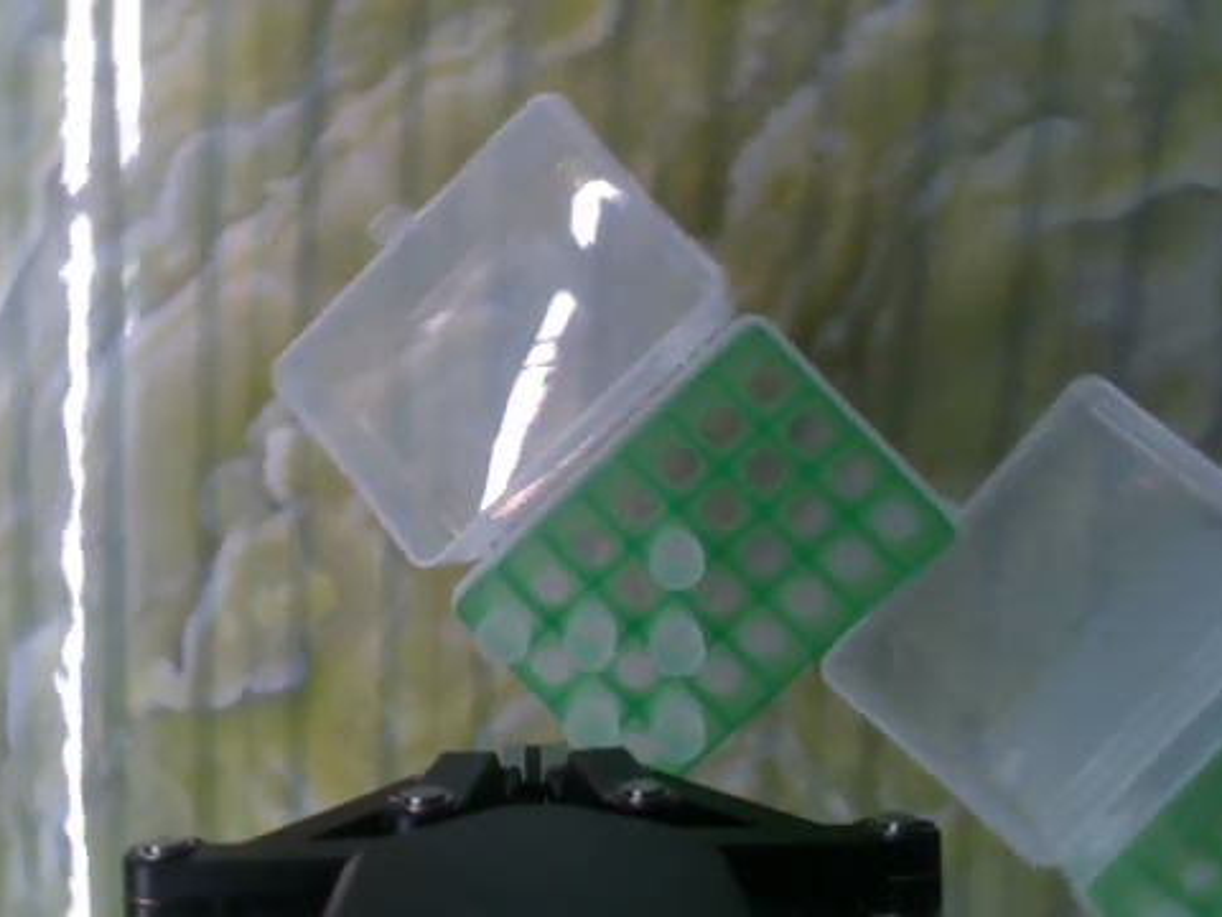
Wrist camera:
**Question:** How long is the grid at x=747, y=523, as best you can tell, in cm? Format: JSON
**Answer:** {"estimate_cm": 11.9}

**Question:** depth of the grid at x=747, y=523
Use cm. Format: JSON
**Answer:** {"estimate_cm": 32.3}

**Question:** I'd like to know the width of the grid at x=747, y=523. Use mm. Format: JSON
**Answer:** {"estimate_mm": 82}

